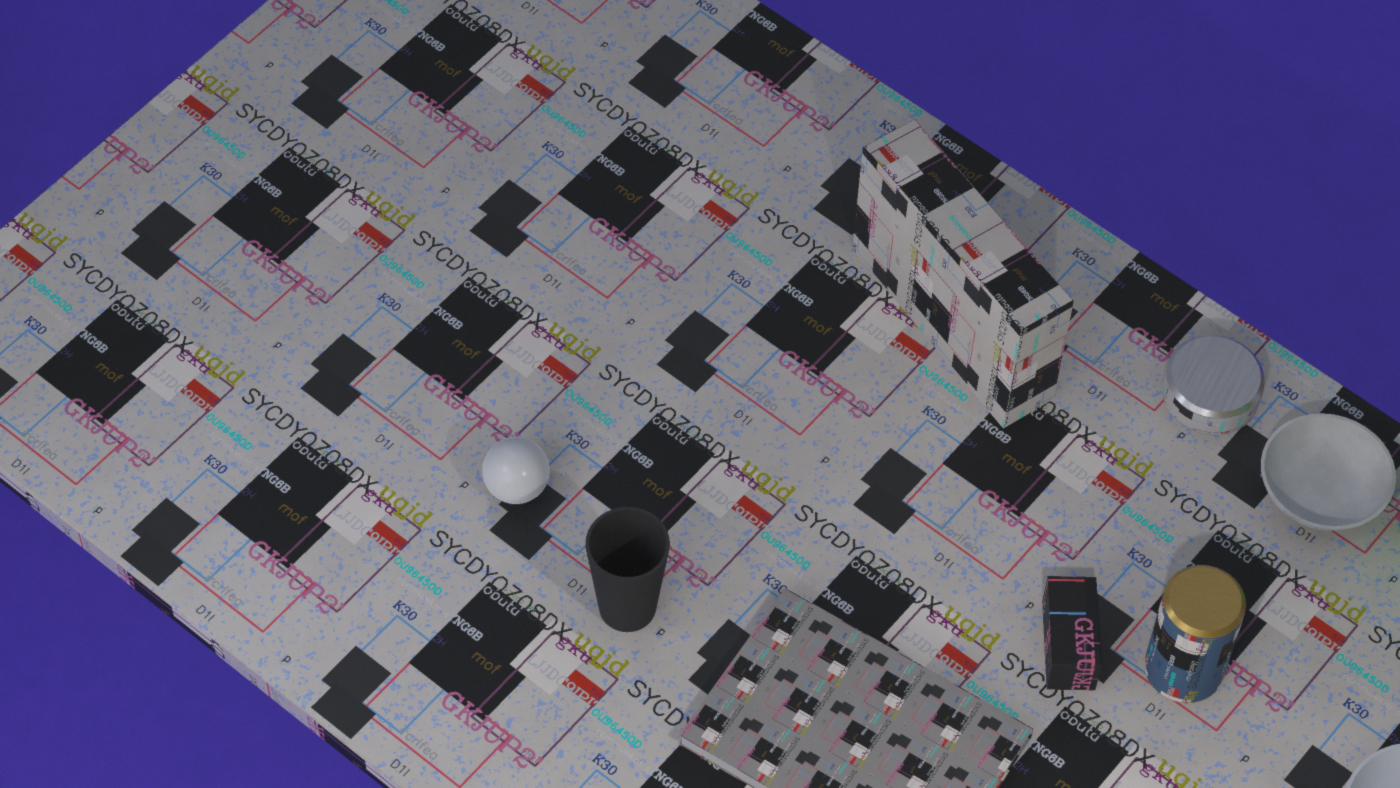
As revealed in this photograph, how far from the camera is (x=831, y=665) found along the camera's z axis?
8.910 ft

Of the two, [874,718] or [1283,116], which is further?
[1283,116]

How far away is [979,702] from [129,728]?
1.053 meters

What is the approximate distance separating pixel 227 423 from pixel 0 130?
104.9 centimetres

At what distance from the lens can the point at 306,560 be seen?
2.779 metres

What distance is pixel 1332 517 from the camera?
2.816m

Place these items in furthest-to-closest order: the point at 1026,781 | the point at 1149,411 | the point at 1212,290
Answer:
1. the point at 1212,290
2. the point at 1149,411
3. the point at 1026,781

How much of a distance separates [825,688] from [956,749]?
118 millimetres

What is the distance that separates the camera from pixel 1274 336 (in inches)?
143.71

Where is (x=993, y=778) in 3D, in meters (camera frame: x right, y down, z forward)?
(0.236, 0.309, 2.664)

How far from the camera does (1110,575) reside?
278.6 centimetres

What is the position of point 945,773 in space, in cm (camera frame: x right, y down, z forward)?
(19.8, 30.5, 266.6)

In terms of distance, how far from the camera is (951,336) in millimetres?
2861

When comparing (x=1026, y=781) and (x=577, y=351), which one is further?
(x=577, y=351)

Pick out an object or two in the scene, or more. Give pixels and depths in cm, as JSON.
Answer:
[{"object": "can", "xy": [1194, 633], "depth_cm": 262.3}, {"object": "bowl", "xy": [1328, 472], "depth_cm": 283.9}]

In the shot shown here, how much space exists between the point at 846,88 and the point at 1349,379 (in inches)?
33.48

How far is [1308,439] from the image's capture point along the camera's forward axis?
112.00 inches

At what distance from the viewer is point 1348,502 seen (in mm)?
2824
